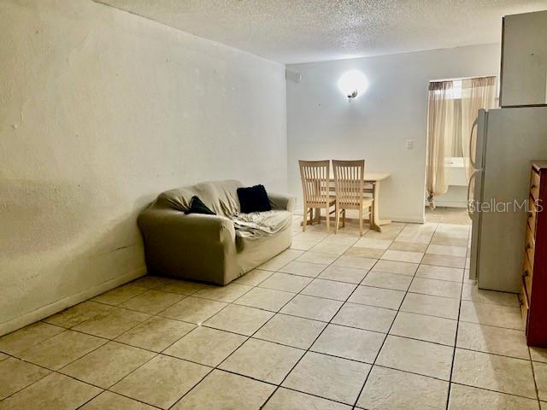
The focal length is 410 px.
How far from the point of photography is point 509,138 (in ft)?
9.98

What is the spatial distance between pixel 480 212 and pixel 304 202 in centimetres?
248

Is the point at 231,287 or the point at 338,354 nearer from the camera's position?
the point at 338,354

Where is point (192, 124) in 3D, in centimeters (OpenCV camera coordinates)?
(-85, -85, 427)

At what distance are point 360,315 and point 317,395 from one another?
969 mm

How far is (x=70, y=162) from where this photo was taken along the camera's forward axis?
118 inches

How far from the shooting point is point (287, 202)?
466cm

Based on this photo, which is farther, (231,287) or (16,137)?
(231,287)

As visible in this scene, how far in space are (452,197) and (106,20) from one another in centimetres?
585

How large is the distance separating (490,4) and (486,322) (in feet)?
8.54

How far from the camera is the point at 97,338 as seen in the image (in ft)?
8.46

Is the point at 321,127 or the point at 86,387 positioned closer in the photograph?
the point at 86,387

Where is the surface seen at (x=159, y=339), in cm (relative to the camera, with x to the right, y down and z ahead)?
(-72, 85, 255)

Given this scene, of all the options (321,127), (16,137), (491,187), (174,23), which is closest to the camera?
(16,137)

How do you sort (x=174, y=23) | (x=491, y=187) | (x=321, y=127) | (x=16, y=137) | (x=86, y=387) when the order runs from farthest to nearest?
(x=321, y=127) → (x=174, y=23) → (x=491, y=187) → (x=16, y=137) → (x=86, y=387)

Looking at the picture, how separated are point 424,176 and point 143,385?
184 inches

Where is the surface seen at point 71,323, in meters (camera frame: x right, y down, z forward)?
(-1.40, 0.82, 2.81)

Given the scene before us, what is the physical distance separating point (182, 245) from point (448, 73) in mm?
4098

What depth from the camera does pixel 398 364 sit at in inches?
87.9

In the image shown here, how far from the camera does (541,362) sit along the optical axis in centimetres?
222

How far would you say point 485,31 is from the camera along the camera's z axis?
433 centimetres

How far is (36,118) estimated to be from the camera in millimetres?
2754

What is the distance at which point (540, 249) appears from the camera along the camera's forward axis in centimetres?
235
